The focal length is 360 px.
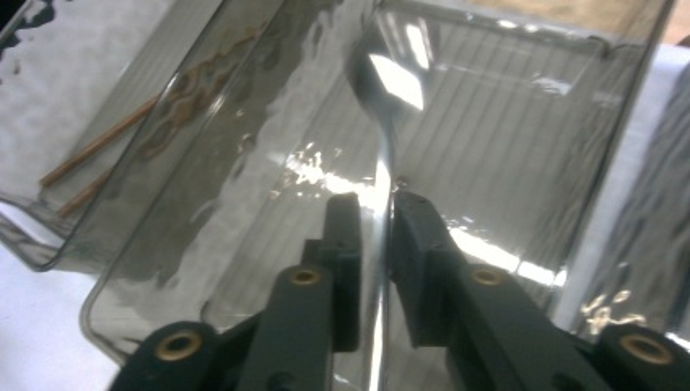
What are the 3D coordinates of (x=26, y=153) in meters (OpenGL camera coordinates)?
(-0.236, 0.031, -0.261)

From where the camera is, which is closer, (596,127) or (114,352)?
(114,352)

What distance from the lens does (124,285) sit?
15.6 cm

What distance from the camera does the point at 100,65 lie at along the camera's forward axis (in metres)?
0.28

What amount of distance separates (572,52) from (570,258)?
158mm

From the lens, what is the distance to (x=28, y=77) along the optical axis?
245 mm

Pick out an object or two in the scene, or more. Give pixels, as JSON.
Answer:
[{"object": "shiny metal spoon", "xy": [384, 80]}]

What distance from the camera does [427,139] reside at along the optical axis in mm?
213

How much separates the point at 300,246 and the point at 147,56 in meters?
0.22

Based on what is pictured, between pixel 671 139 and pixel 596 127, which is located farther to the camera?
pixel 596 127

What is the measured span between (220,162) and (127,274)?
0.07m

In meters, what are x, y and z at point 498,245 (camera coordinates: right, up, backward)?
(0.081, -0.026, -0.185)

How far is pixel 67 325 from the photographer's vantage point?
23.5cm

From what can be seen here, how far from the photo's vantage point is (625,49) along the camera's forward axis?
0.609 feet

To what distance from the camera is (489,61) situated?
0.22m

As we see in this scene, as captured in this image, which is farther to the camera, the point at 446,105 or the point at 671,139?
the point at 446,105

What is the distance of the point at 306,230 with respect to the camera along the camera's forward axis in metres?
0.21

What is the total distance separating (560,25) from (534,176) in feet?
0.32
